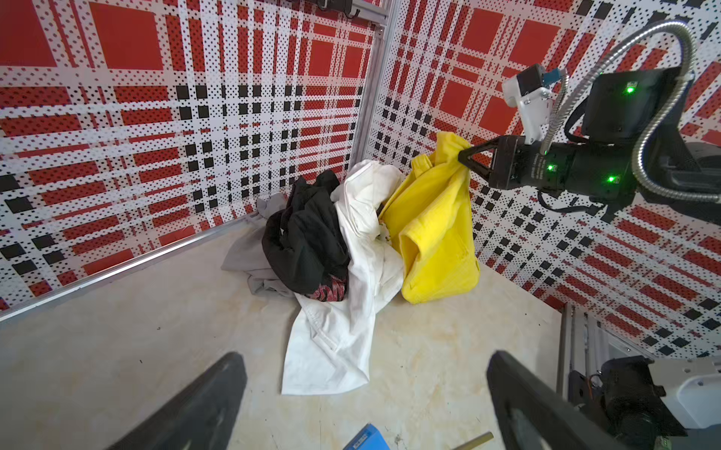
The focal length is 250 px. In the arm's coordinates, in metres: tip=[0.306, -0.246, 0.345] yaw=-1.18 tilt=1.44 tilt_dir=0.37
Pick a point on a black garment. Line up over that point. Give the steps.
Black garment: pixel (304, 244)
Where the gripper would land: below the image
Gap right in the image ~ -0.063 m
Gap up in the image ~ 0.267 m
Image right, in the arm's axes = (cos(yaw), sin(yaw)) = (cos(-1.18), sin(-1.18)) = (0.381, -0.925)
Image up, in the arm's axes = (-sin(yaw), cos(yaw)) = (0.925, 0.381)
Move = gap right * image right + gap up * image up = -0.063 * (0.381, -0.925) + 0.267 * (0.925, 0.381) = (0.223, 0.160) m
Goal = tip + move = (0.306, -0.246) + (0.223, 0.160) = (0.529, -0.086) m
Distance to move = sqrt(0.223**2 + 0.160**2) = 0.274 m
Lined up before the move (within 0.02 m)? 0.274 >= 0.02, so no
